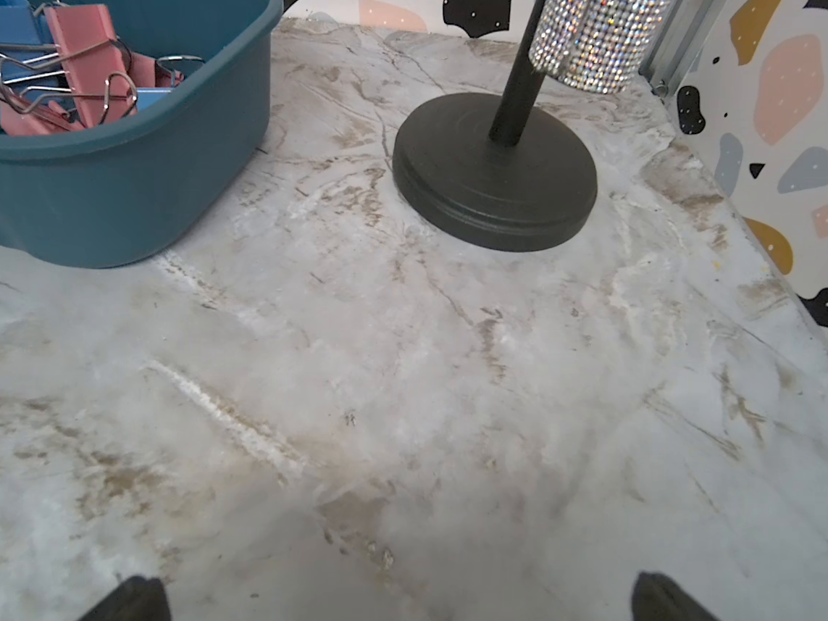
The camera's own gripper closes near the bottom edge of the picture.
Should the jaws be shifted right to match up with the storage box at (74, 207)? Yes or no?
No.
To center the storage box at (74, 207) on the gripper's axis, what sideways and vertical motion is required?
Left: 11.3 centimeters; up: 4.5 centimeters.
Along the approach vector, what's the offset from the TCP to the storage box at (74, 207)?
10.3 centimeters.
